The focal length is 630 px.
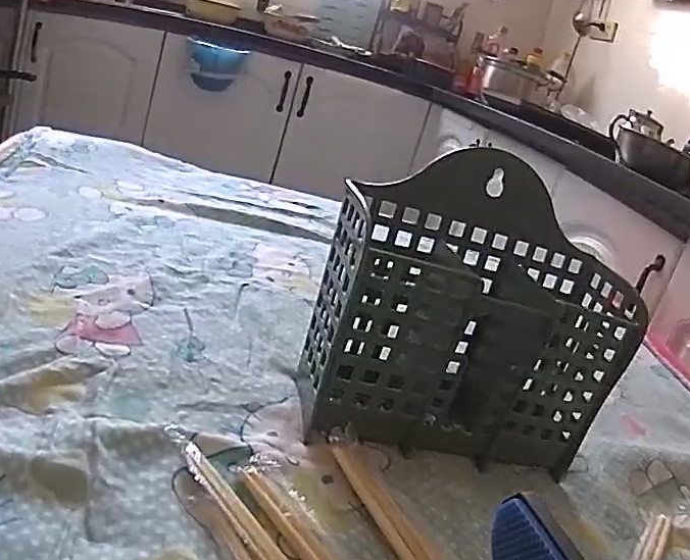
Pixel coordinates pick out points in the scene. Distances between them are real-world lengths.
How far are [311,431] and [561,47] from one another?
228.6 centimetres

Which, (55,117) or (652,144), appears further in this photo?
(55,117)

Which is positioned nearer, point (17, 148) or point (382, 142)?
point (17, 148)

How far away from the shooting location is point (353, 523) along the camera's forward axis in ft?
0.877

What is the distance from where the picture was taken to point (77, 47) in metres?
1.628

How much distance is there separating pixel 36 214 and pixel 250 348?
0.759 ft

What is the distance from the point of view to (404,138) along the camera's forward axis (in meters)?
1.908

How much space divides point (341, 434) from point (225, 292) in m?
0.175

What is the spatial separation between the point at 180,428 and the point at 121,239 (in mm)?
244

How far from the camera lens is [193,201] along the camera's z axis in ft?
2.016

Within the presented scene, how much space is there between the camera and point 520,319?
0.315 m

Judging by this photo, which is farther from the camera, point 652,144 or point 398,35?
point 398,35

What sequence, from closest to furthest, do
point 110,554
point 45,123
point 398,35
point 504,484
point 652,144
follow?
point 110,554, point 504,484, point 652,144, point 45,123, point 398,35

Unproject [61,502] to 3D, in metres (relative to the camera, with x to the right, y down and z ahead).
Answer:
(-0.109, 0.087, 0.217)

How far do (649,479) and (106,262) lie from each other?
1.368 feet

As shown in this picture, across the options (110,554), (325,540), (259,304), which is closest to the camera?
(110,554)

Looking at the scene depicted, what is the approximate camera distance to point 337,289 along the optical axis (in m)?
0.323

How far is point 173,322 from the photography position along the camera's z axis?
0.382m

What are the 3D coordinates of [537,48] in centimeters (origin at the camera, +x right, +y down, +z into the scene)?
(75.4, -87.6, 221.1)

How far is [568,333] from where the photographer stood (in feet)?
1.059

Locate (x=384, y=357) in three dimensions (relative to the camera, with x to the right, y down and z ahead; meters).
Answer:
(0.020, 0.038, 0.315)

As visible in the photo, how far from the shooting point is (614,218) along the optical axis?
0.968 metres

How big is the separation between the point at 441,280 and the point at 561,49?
224.1cm
